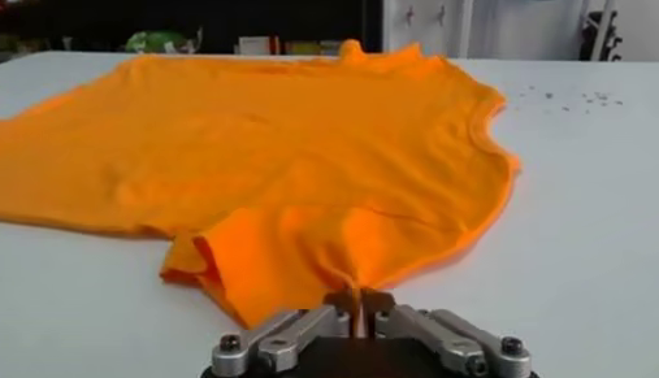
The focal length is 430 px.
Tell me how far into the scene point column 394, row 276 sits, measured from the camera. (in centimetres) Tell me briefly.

Its depth is about 23.7 centimetres.

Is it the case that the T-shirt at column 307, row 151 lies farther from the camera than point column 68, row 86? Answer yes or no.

No.

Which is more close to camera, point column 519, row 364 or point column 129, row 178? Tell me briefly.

That would be point column 519, row 364.

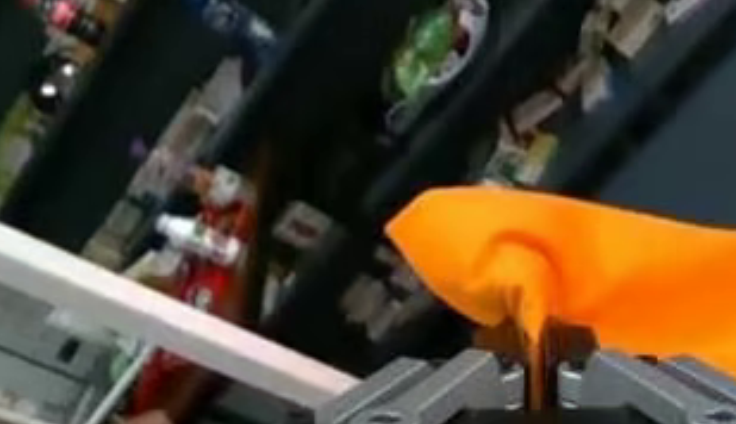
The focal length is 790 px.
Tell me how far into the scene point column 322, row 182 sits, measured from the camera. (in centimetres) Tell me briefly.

Its depth is about 197.9 centimetres.

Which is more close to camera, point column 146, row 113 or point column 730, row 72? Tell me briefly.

That would be point column 730, row 72.

